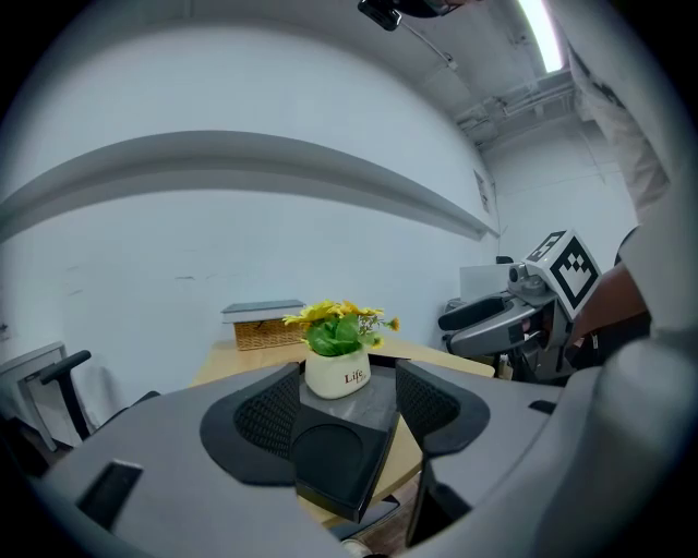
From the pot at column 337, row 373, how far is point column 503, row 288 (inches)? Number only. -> 39.3
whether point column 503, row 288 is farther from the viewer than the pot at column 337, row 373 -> yes
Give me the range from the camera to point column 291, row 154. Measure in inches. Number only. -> 23.0
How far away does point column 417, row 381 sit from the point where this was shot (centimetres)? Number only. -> 7.1
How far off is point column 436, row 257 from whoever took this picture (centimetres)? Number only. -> 122.2
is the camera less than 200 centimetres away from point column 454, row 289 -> yes
